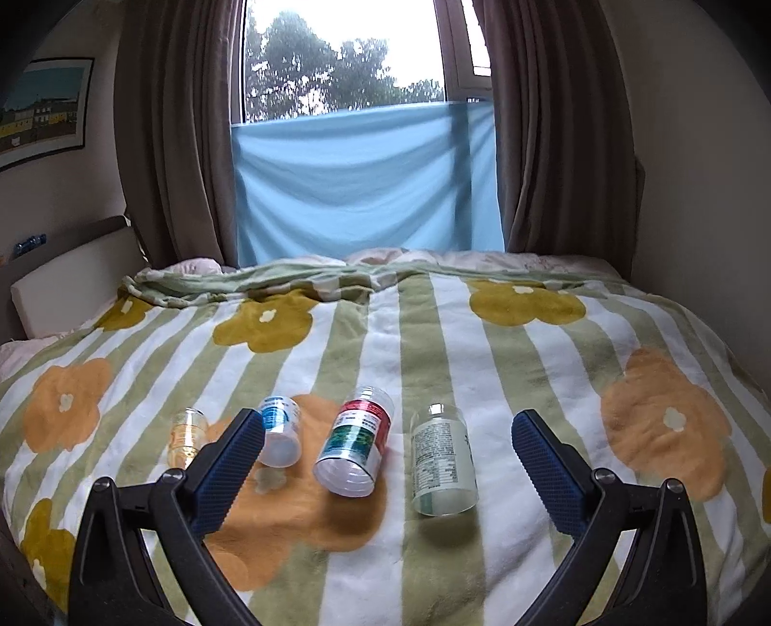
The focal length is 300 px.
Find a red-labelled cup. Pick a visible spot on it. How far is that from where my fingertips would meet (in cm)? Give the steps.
Where the fingertips would meet: pixel (388, 409), depth ≈ 12.9 cm
Red-labelled cup: pixel (355, 441), depth ≈ 26.5 cm
Forward = object depth − fingertip depth = 26.5 − 12.9 = 13.6 cm
Right of the fingertips ≈ -3.0 cm
Down from the fingertips ≈ 7.0 cm
Total distance = √(forward² + right² + down²) = √(13.6² + (-3.0)² + 7.0²) = 15.6 cm
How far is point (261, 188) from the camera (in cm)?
102.9
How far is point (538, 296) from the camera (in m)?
0.540
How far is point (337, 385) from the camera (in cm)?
44.1
